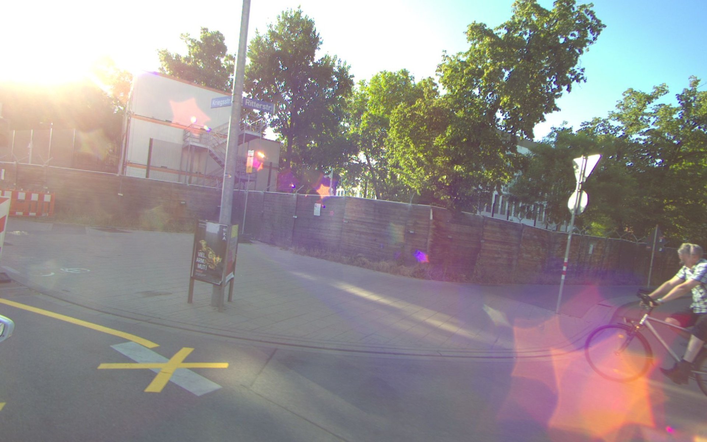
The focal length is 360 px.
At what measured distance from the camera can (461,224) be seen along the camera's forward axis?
11.9 metres

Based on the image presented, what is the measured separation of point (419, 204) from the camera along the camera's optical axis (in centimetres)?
1263

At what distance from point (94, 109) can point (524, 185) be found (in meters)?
36.0

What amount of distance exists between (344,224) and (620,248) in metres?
16.0

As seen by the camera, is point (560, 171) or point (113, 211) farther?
point (560, 171)

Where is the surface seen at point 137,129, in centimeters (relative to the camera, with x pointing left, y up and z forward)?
(1316, 590, 2200)

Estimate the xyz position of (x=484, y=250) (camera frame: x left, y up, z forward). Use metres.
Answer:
(-4.44, -0.65, 12.50)

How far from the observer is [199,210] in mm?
17498

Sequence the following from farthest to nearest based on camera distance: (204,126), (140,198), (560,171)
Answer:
(204,126) → (560,171) → (140,198)

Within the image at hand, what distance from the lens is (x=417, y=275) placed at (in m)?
11.1

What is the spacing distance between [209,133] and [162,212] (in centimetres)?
740

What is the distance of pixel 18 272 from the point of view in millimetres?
6423

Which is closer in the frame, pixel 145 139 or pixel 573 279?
pixel 573 279

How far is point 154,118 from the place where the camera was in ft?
73.6

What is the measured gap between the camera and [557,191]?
1815 cm

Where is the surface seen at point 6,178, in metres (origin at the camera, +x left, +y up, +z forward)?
(14.79, 2.16, 15.41)

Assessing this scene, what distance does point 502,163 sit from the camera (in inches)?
462

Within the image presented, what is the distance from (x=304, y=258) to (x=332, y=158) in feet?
99.3

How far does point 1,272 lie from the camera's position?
6278mm

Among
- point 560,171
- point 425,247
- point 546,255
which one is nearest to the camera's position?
point 425,247

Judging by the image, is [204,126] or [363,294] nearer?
[363,294]

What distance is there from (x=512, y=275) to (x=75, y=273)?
1291cm

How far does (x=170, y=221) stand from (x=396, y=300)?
13.2m
